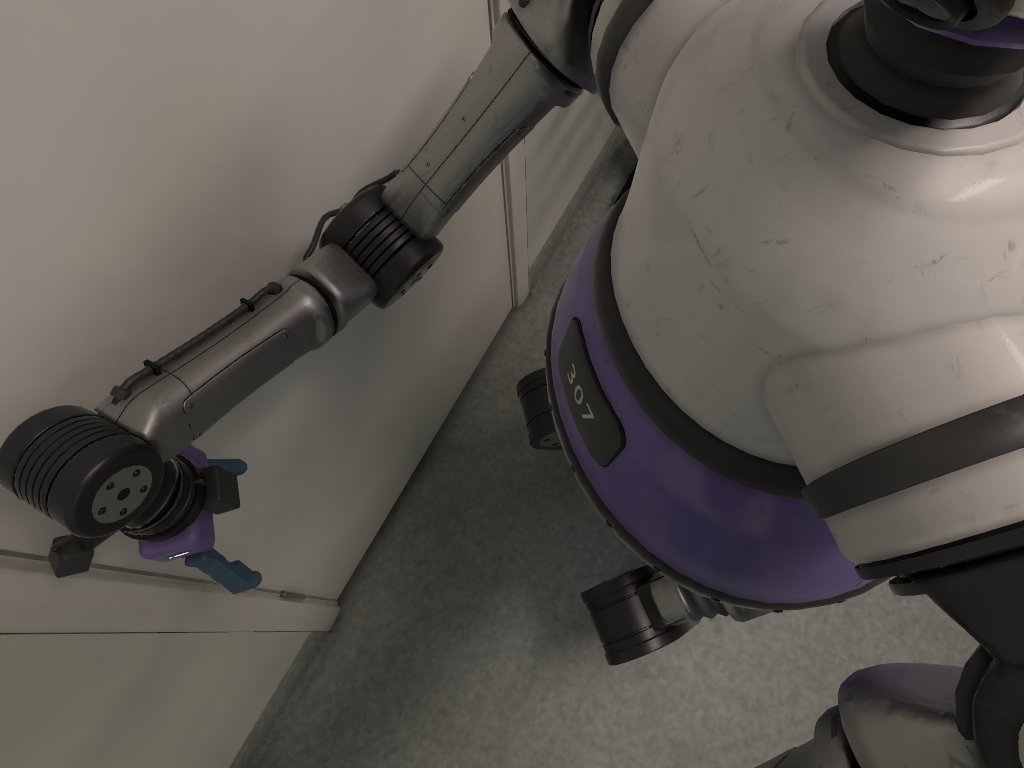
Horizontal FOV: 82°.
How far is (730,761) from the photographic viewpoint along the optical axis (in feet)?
3.546

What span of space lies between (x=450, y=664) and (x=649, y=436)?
3.095 ft

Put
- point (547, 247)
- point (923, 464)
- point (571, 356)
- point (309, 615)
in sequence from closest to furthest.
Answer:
point (923, 464) → point (571, 356) → point (309, 615) → point (547, 247)

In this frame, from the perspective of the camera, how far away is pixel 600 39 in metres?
0.372

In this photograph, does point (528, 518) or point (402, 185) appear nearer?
point (402, 185)

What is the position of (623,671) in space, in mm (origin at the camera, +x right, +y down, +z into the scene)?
(219, 564, 1146)

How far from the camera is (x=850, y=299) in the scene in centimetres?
23.8

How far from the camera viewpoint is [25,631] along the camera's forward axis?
1.605ft

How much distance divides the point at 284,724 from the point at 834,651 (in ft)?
3.551

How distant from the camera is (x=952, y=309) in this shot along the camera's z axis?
22.8 cm

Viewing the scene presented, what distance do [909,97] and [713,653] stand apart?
115.3 centimetres

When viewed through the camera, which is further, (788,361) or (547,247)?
(547,247)

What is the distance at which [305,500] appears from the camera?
0.888m

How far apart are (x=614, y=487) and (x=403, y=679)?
88.6cm

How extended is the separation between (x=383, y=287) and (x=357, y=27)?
0.827 feet

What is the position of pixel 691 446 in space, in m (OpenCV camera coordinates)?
(0.116, 0.040, 0.377)

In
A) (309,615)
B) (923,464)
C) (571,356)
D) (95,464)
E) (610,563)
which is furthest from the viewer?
(610,563)

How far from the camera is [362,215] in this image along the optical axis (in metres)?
0.542

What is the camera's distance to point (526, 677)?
3.769 ft

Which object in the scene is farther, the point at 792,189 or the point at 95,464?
the point at 95,464

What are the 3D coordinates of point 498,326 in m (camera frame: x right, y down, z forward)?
(-0.033, -0.140, 1.427)

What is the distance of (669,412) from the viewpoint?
14.80 inches

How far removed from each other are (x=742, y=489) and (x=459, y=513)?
96.0cm
